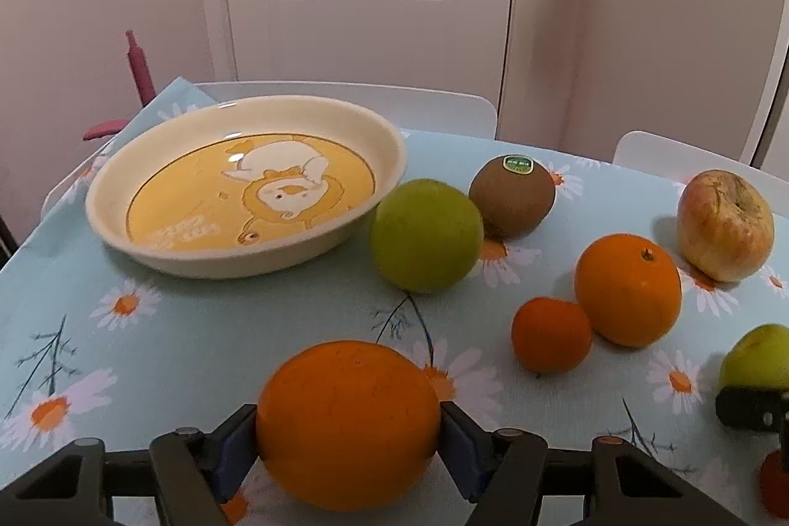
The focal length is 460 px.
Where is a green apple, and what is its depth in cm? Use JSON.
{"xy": [427, 234], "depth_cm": 19.6}
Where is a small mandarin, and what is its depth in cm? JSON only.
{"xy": [550, 334], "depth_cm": 17.3}
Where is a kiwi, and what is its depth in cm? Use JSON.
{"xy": [512, 197], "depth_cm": 23.9}
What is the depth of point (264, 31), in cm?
108.9
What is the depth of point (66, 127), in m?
0.710
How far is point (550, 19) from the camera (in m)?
0.895
